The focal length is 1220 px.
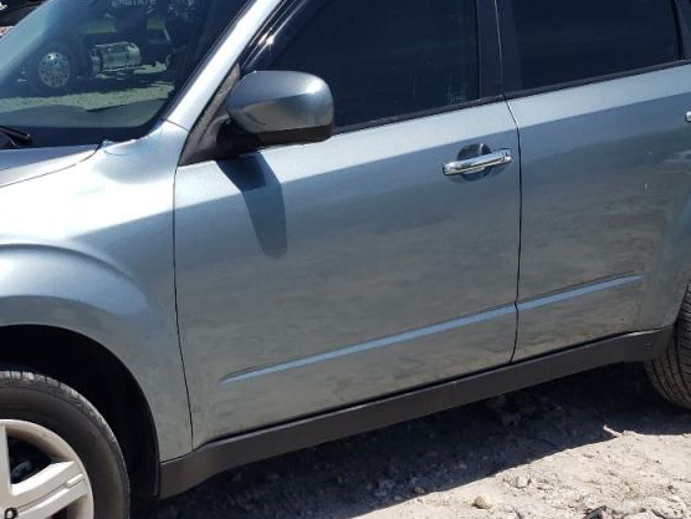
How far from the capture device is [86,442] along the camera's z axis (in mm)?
3075

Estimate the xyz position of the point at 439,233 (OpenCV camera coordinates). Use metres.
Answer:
(0.27, -0.08, 3.73)

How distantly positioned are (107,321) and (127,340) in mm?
82

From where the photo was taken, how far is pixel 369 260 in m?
3.59

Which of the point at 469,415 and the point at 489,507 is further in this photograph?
the point at 469,415

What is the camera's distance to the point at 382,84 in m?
3.73

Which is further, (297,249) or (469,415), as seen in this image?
(469,415)

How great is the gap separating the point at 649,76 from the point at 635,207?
1.54 ft

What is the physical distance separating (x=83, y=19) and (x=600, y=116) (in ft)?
5.67

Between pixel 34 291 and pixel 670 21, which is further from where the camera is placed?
pixel 670 21

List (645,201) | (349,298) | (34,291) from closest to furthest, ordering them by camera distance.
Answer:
(34,291) < (349,298) < (645,201)

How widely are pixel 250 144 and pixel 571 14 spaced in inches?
55.6

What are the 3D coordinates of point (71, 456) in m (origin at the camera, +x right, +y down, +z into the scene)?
(-0.70, 0.50, 3.06)

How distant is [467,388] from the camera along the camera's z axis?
13.0 ft

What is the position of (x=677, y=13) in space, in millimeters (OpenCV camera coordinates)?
(1159, -866, 4535)

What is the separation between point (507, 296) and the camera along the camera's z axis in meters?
3.96

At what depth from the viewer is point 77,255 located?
3058mm

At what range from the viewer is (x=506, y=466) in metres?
4.45

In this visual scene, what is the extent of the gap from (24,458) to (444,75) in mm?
1763

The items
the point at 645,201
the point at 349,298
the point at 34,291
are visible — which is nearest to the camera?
the point at 34,291

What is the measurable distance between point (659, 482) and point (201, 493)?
155cm

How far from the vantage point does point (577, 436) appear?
186 inches

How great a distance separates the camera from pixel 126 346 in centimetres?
315
